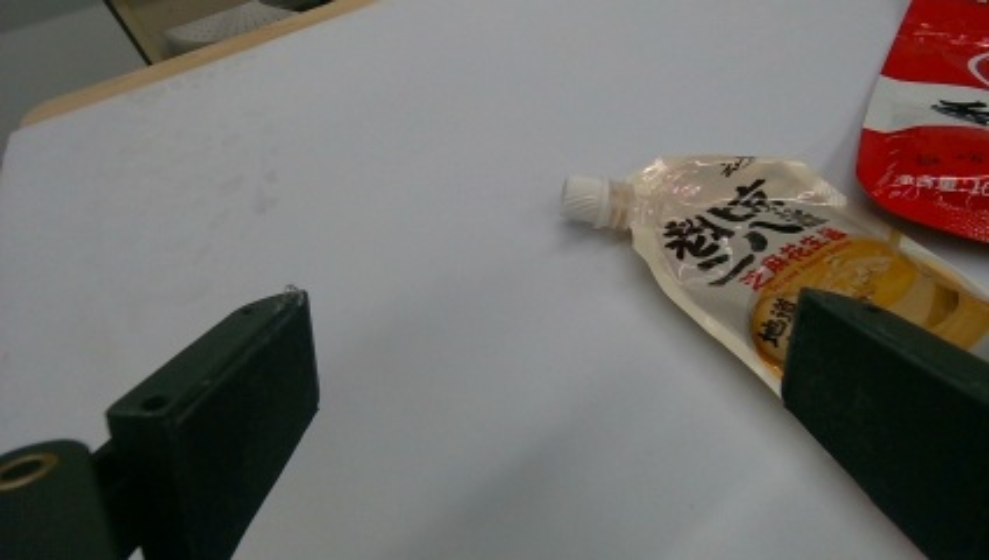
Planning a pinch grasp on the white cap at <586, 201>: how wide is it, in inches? 0.7 in.
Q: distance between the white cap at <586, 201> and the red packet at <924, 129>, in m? 0.148 m.
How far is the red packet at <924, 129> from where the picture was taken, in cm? 20.9 cm.
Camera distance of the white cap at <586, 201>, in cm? 19.7 cm.
